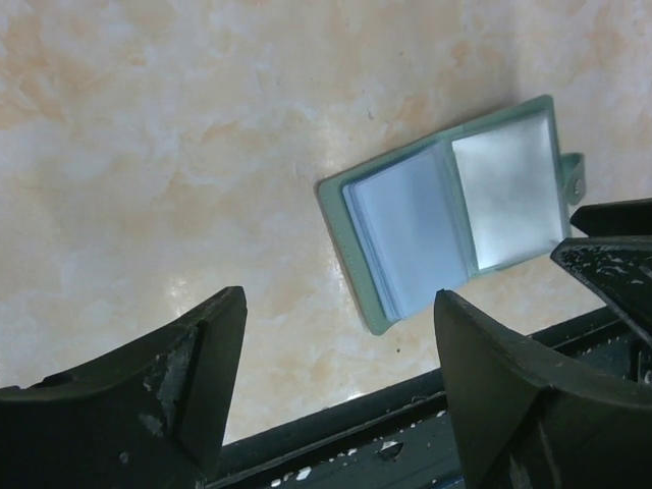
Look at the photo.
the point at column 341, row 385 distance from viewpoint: 28.5 centimeters
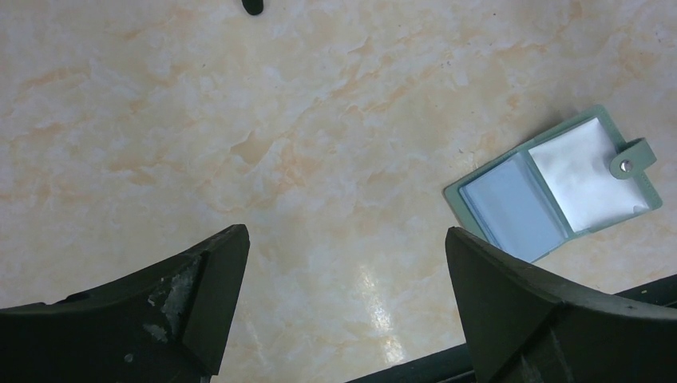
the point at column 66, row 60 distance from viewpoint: 34.3 centimeters
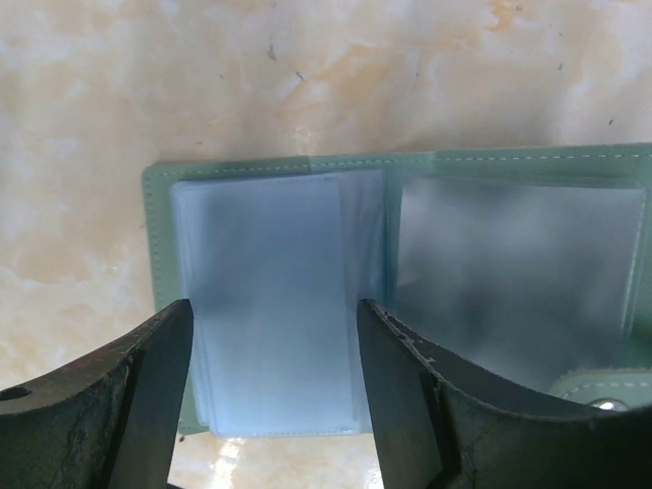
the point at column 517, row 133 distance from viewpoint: 14.2 centimeters
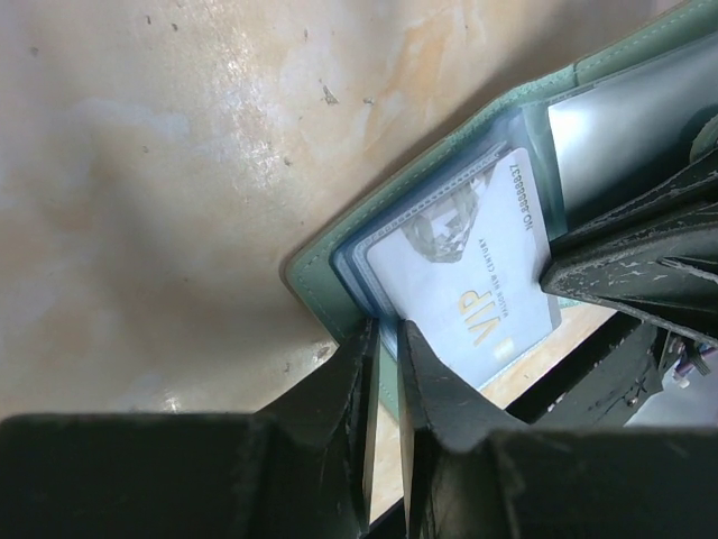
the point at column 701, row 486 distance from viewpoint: 2.9 centimeters
